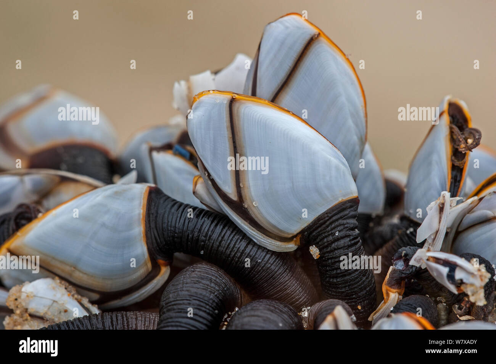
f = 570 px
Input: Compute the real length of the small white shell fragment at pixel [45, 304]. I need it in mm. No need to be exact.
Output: 15 mm
